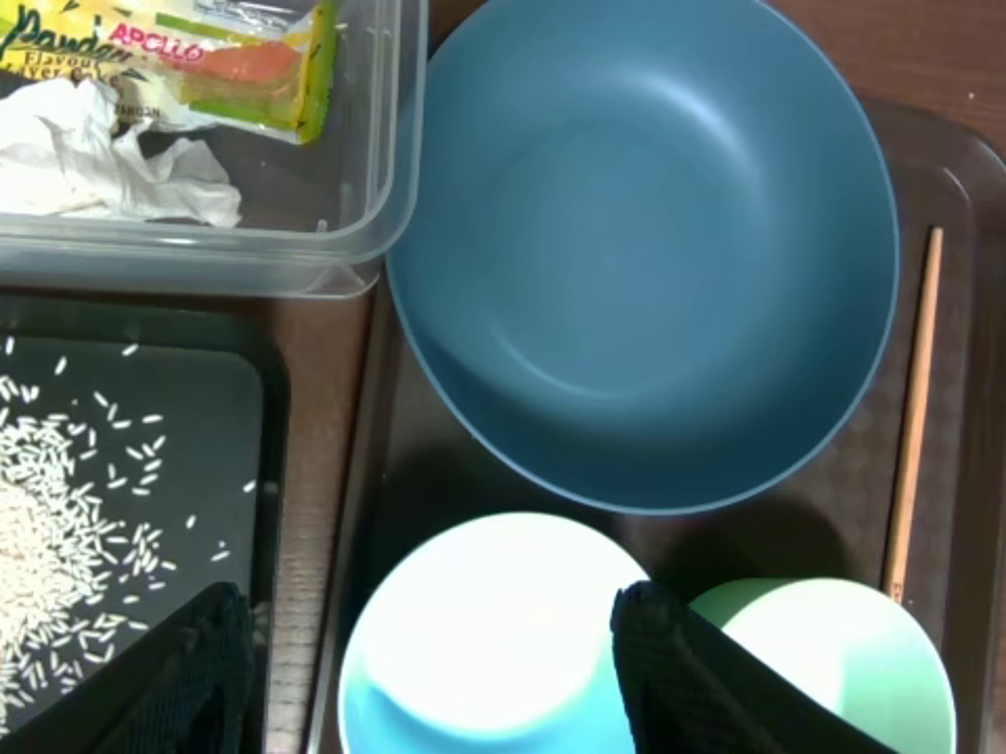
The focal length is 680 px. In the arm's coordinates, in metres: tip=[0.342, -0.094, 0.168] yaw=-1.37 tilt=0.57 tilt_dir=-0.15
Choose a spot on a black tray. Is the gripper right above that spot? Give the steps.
Black tray: at (430, 480)
Where the gripper would land: (329, 495)
Offset right in the picture ≈ 0.040 m
Offset up in the picture ≈ 0.005 m
Picture right, in the arm's axes = (cos(yaw), sin(yaw)) = (cos(-1.37), sin(-1.37)) = (0.199, -0.980)
Picture up, in the arm's axes = (-sin(yaw), cos(yaw)) = (0.980, 0.199)
Move = offset right × picture right + offset up × picture up = 0.040 × (0.199, -0.980) + 0.005 × (0.980, 0.199) = (0.013, -0.038) m
New position = tip + move = (0.342, -0.094) + (0.013, -0.038) = (0.355, -0.132) m
Distance to move = √(0.013² + (-0.038)²) = 0.040 m
Lined up (within 0.02 m)? 0.040 ≥ 0.02, so no
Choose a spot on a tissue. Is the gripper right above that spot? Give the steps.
Tissue: at (19, 153)
Where the gripper would land: (329, 495)
Offset right in the picture ≈ -0.103 m
Offset up in the picture ≈ 0.112 m
Picture right, in the arm's axes = (cos(yaw), sin(yaw)) = (cos(-1.37), sin(-1.37)) = (0.199, -0.980)
Picture up, in the arm's axes = (-sin(yaw), cos(yaw)) = (0.980, 0.199)
Move = offset right × picture right + offset up × picture up = -0.103 × (0.199, -0.980) + 0.112 × (0.980, 0.199) = (0.089, 0.123) m
New position = tip + move = (0.342, -0.094) + (0.089, 0.123) = (0.431, 0.029) m
Distance to move = √(0.089² + 0.123²) = 0.152 m
Lined up (within 0.02 m)? 0.152 ≥ 0.02, so no
